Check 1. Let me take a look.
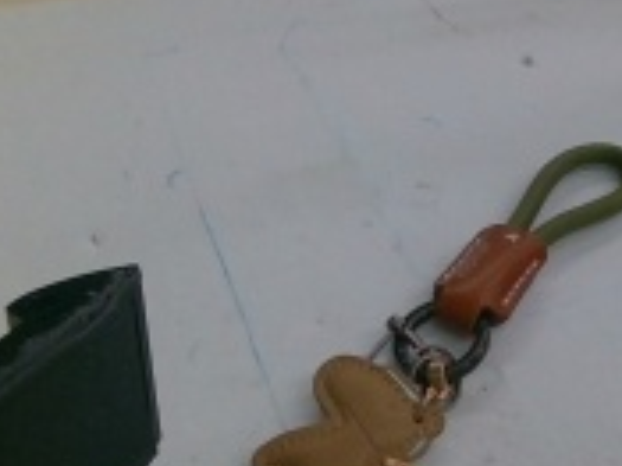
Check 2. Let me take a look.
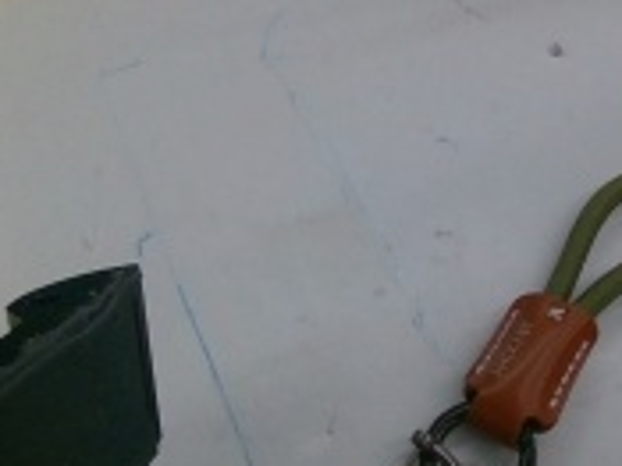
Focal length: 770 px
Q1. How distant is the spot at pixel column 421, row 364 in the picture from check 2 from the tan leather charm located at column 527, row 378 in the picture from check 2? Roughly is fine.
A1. Roughly 0.03 metres

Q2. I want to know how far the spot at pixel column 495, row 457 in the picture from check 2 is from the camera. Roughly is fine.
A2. Roughly 0.18 metres

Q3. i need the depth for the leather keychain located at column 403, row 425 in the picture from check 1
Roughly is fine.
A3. Roughly 0.19 metres

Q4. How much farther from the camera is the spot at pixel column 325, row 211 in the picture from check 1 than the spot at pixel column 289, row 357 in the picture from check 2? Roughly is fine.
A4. 0.06 metres

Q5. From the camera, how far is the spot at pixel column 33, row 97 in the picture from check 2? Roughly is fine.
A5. Roughly 0.26 metres

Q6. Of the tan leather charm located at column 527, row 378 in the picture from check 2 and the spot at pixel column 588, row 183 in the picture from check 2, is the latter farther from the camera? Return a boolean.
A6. True

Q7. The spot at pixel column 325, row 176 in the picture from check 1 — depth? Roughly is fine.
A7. Roughly 0.27 metres

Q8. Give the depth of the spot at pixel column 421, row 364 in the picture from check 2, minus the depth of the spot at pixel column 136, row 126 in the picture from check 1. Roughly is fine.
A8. -0.09 metres

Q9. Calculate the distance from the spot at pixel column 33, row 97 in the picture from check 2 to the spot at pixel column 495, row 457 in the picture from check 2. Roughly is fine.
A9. Roughly 0.18 metres

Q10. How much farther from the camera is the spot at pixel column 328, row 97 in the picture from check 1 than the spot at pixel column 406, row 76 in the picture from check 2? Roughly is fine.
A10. 0.04 metres

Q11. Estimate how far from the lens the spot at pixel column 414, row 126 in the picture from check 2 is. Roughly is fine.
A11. Roughly 0.24 metres

